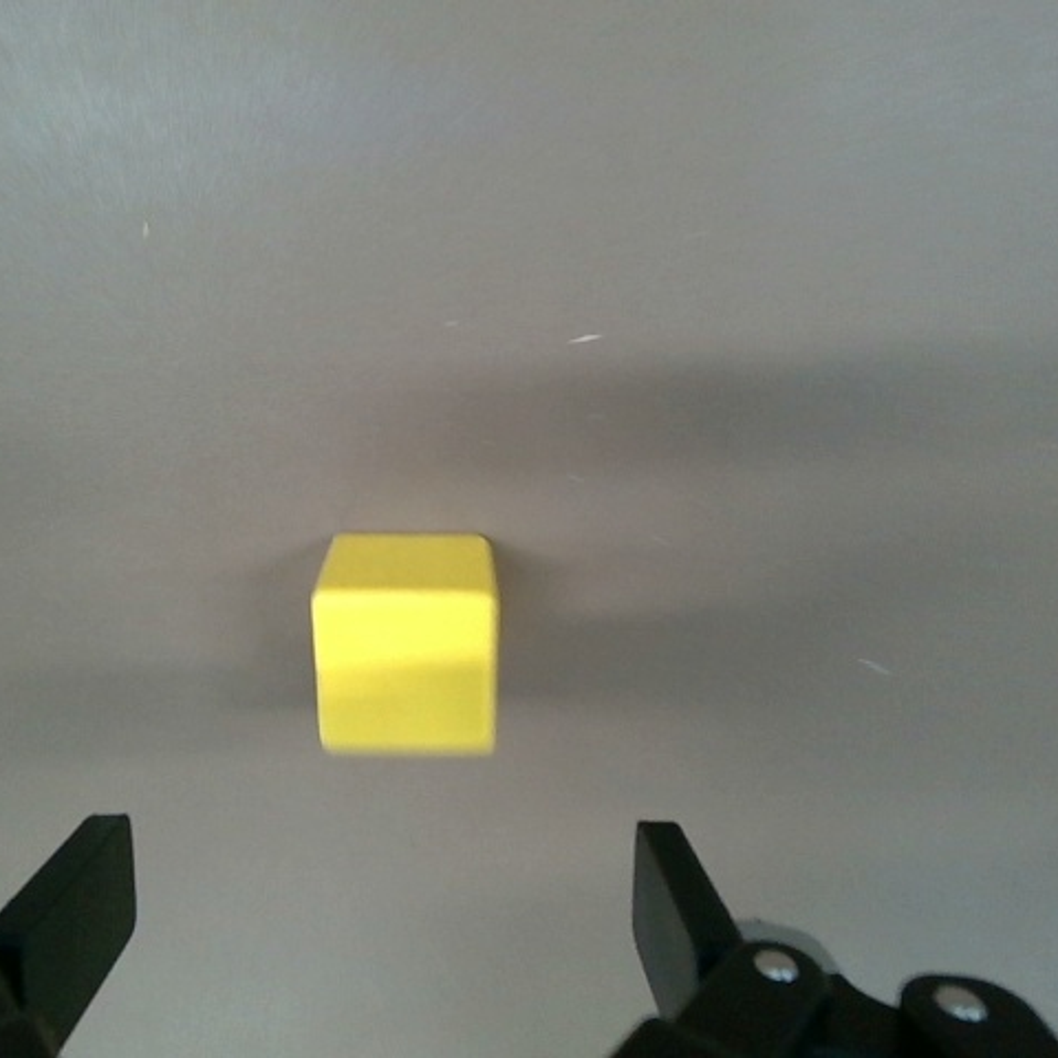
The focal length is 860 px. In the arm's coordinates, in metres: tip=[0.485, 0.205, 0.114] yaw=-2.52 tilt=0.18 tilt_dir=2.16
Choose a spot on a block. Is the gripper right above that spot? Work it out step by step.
Block: at (404, 640)
Spot straight below the gripper: (407, 679)
Error right in the image ≈ 0.000 m
Error up in the image ≈ 0.012 m
Image right, in the arm's axes = (cos(yaw), sin(yaw)) = (cos(-2.52), sin(-2.52)) = (-0.813, -0.582)
Image up, in the arm's axes = (-sin(yaw), cos(yaw)) = (0.582, -0.813)
Move = error right · image right + error up · image up = 0.000 · (-0.813, -0.582) + 0.012 · (0.582, -0.813) = (0.007, -0.010) m
Goal = tip + move = (0.485, 0.205) + (0.007, -0.010) = (0.492, 0.195) m
Length of the move = √(0.007² + (-0.010)²) = 0.012 m
Lined up (within 0.02 m)? 0.012 < 0.02, so yes
